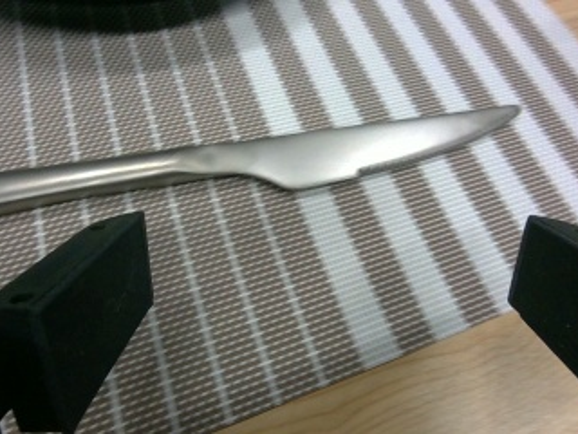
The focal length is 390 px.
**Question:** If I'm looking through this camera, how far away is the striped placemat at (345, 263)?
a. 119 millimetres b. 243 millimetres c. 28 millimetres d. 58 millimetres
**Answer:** a

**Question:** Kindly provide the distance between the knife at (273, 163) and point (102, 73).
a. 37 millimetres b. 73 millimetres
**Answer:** b

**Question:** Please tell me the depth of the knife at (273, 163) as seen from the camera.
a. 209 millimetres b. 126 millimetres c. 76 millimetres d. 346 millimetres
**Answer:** b

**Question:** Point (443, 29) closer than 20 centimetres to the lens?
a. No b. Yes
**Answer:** b

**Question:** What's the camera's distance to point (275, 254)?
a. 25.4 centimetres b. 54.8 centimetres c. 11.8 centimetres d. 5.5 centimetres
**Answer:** c

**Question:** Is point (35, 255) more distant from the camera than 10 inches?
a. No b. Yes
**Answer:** a

